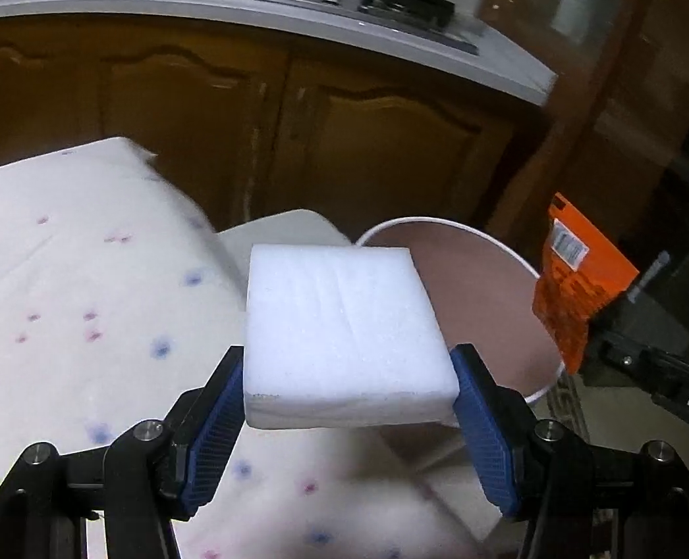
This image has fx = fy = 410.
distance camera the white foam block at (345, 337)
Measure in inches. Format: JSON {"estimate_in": 4.4}
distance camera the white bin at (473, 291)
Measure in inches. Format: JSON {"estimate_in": 16.7}
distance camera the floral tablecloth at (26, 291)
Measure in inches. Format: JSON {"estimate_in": 9.5}
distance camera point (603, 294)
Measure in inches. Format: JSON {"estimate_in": 6.5}
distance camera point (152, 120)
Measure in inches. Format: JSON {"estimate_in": 28.0}
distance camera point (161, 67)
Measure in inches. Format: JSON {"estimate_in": 25.0}
